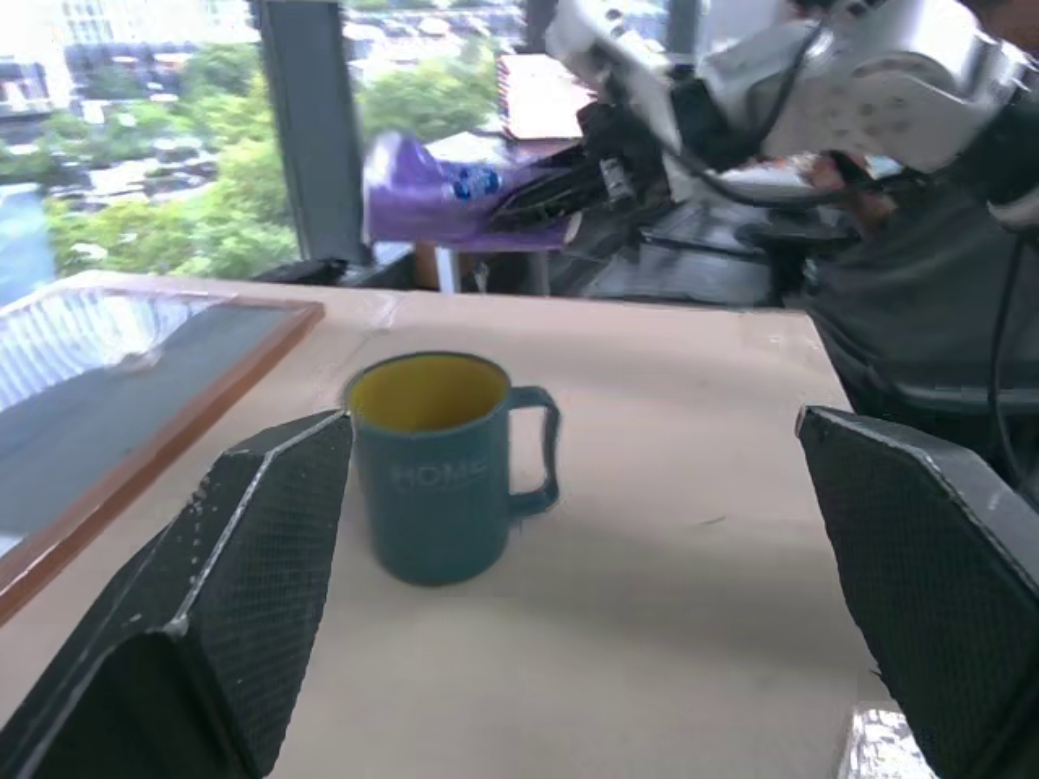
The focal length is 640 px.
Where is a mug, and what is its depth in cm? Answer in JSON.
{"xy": [434, 515], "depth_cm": 31.2}
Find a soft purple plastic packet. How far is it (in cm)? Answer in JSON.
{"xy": [419, 195], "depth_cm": 38.5}
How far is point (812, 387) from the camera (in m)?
0.515
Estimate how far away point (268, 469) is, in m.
0.072
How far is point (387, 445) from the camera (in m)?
0.292
